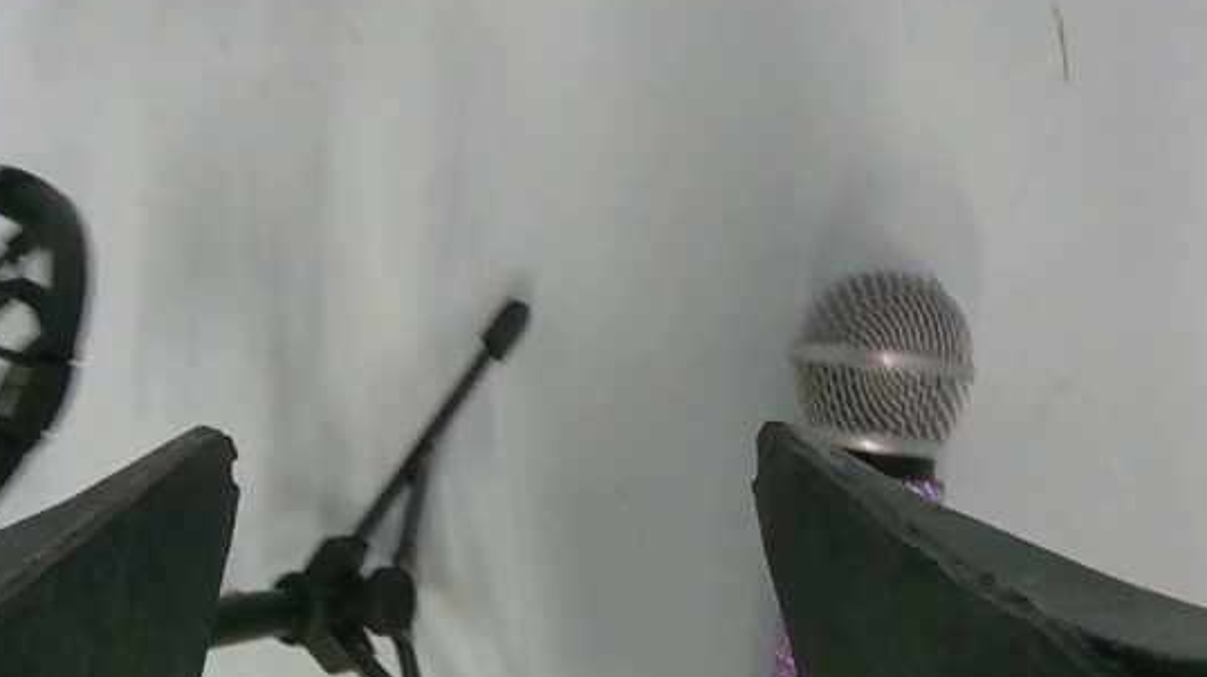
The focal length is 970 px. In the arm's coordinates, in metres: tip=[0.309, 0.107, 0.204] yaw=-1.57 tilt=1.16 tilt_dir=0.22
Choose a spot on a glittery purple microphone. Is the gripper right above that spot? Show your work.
Glittery purple microphone: at (882, 353)
Where the gripper would land: (755, 502)
Offset right in the image: about 0.046 m
Offset up in the image: about 0.036 m
Image right, in the arm's axes = (cos(yaw), sin(yaw)) = (cos(-1.57), sin(-1.57)) = (0.001, -1.000)
Image up, in the arm's axes = (-sin(yaw), cos(yaw)) = (1.000, 0.001)
Move = offset right * image right + offset up * image up = 0.046 * (0.001, -1.000) + 0.036 * (1.000, 0.001) = (0.036, -0.046) m
Goal = tip + move = (0.309, 0.107) + (0.036, -0.046) = (0.345, 0.061) m
Length of the move = sqrt(0.036^2 + (-0.046)^2) = 0.058 m
Lined up (within 0.02 m)? 0.058 >= 0.02, so no
